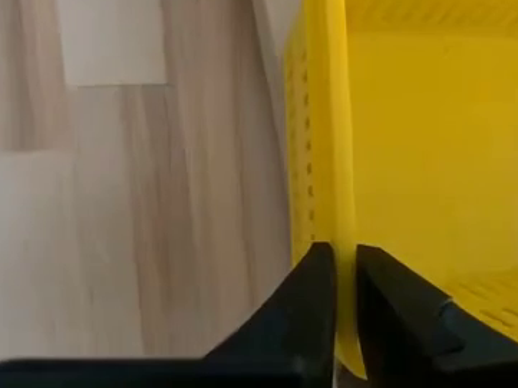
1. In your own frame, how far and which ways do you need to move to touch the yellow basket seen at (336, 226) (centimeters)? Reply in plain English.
0.3 cm to the left, 1.0 cm up and 0.3 cm back in the hand's frame.
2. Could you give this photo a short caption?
Gripper holding the rim of a yellow basket
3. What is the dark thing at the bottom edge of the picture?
A black gripper
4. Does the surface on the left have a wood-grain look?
Yes, it does
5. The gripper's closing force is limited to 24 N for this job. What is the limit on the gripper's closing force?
24 N
